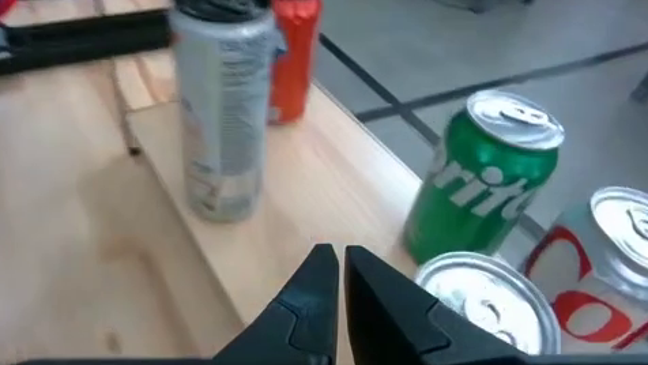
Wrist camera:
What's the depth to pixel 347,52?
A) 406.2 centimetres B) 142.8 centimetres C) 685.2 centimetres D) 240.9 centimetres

D

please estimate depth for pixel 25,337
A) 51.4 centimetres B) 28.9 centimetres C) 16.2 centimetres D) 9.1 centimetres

B

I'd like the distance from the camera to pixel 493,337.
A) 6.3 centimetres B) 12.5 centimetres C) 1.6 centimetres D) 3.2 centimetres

A

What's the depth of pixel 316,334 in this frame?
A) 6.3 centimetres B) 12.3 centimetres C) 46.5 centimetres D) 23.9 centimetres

A

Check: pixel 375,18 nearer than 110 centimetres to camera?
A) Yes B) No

B

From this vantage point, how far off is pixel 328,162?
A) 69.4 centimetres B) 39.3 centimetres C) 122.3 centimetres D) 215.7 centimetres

B

